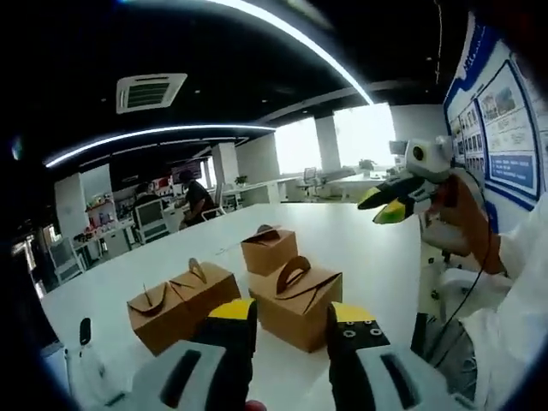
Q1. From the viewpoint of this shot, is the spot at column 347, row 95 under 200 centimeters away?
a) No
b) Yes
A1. a)

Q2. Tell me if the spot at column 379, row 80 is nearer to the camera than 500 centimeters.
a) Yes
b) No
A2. a)

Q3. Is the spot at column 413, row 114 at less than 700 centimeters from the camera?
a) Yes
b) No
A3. a)

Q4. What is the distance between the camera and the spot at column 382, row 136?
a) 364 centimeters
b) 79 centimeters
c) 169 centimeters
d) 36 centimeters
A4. a)

